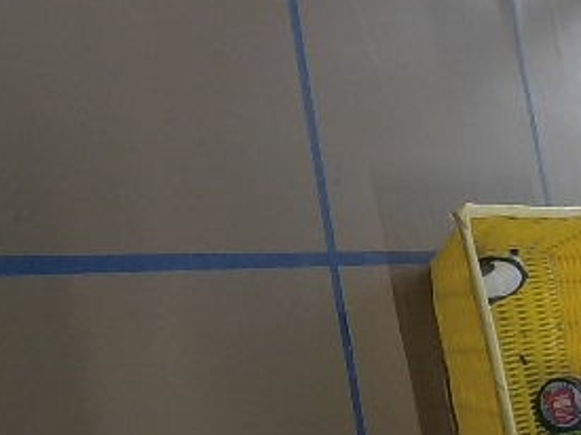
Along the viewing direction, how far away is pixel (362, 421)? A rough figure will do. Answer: 27 inches
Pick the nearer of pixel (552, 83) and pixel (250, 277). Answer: Pixel (250, 277)
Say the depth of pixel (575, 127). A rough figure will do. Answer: 44 inches
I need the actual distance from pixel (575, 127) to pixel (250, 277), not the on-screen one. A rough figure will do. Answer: 25 inches
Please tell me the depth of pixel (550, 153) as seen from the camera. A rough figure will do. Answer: 41 inches
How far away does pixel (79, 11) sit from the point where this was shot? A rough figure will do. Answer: 22 inches
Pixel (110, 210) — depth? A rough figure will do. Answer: 21 inches
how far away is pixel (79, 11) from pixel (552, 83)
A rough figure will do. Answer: 27 inches
